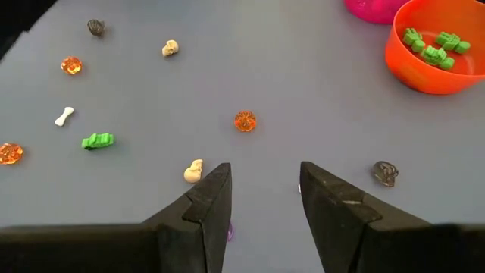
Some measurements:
Compute the lateral displacement of the pale skull near (194, 171) from the center of the fingertips. 0.056 meters left
From the jaws, how far left or right is the orange pumpkin near (245, 120)? 0.006 meters left
Determine how far the end effector tips are from the orange bowl near (432, 45). about 0.322 meters
Along the line the hand is pointing, how far ahead of the fingertips does the orange pumpkin near (245, 120) lie? about 0.159 meters
